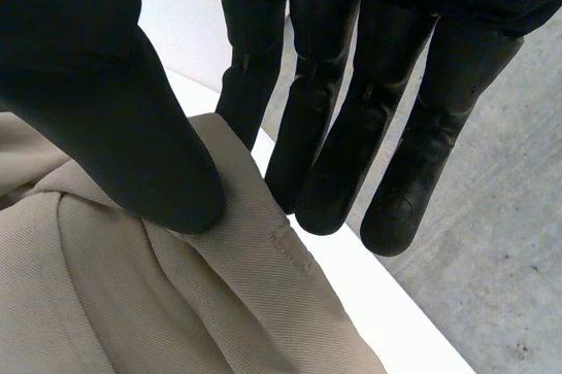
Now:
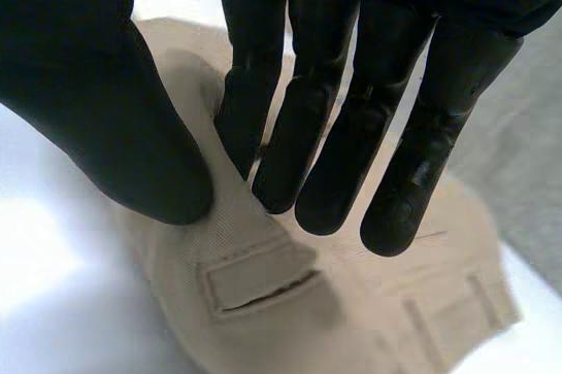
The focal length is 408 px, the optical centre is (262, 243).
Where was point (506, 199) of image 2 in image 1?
[448, 297]
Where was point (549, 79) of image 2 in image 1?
[482, 190]
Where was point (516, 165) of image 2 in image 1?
[456, 265]
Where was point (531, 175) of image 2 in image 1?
[470, 277]
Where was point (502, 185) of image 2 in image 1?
[444, 284]
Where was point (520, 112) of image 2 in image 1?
[458, 217]
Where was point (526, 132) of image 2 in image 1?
[464, 235]
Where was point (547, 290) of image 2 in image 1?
out of view
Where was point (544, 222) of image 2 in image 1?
[483, 322]
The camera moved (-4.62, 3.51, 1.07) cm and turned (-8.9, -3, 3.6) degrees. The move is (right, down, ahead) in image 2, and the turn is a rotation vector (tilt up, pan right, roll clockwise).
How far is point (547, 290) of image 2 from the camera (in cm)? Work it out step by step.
In image 1: out of view, so can't triangulate
Estimated depth: about 59.1 cm
